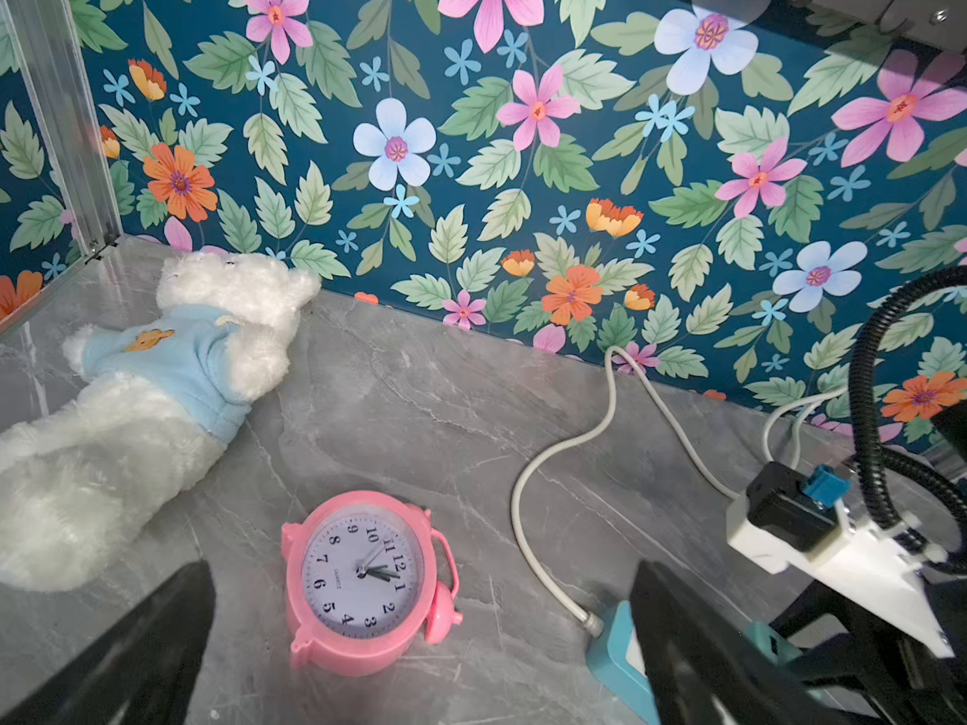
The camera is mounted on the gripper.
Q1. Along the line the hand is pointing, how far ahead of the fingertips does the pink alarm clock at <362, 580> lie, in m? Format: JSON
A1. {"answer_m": 0.132}

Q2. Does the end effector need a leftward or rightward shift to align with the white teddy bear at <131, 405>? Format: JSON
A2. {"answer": "left"}

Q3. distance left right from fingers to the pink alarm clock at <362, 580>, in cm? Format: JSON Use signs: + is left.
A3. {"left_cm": 4.6}

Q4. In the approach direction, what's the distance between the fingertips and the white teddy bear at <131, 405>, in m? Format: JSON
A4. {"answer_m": 0.176}

